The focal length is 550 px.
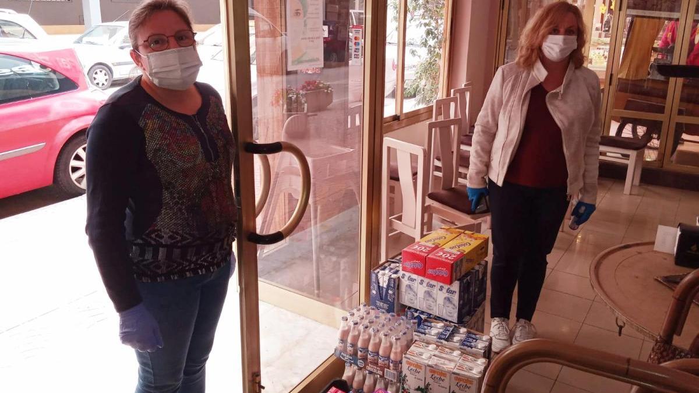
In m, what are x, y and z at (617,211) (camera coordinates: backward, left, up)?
(-4.71, -2.27, -0.13)

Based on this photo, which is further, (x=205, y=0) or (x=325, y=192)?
(x=325, y=192)

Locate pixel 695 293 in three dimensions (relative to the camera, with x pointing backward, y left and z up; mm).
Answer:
(-1378, -860, -242)

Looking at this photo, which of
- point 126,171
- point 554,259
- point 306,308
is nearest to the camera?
point 126,171

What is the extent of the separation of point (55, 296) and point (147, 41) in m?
1.56

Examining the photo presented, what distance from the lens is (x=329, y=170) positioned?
228 cm

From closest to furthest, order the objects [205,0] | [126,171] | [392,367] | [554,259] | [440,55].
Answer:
1. [126,171]
2. [205,0]
3. [392,367]
4. [554,259]
5. [440,55]

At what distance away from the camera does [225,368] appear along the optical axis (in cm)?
229

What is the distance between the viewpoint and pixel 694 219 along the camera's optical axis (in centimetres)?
453

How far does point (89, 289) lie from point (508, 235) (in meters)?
1.92

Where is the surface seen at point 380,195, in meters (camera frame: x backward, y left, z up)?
(-2.42, -0.14, 0.01)

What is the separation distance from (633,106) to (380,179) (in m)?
4.40

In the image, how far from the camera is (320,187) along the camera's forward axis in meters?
2.25

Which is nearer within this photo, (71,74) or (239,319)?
(71,74)

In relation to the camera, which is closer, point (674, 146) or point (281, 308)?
point (281, 308)

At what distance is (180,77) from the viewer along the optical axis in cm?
136

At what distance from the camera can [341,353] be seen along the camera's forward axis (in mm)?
2039

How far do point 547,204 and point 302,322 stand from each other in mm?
1130

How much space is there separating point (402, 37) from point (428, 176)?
1.41m

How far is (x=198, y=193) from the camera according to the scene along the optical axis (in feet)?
4.62

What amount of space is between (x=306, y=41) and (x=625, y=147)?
4.19 metres

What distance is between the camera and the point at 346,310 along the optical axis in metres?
2.42

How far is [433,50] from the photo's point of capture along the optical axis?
16.6 ft
